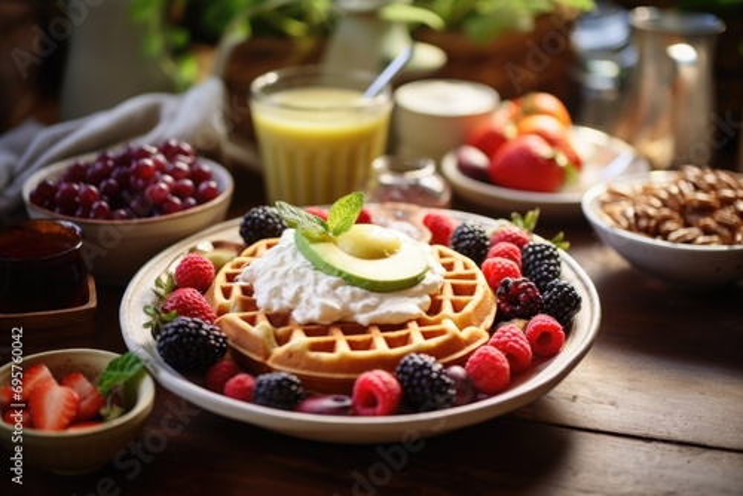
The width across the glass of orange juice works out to 10.5 cm.
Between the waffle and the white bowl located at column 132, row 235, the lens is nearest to the waffle.
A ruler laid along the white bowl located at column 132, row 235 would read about 12.8 cm.
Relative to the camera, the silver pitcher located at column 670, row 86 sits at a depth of 120.0 cm.
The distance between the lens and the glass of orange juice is 110.3 cm.
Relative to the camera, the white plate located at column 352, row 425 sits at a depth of 78.0 cm.
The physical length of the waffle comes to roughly 15.4 cm.
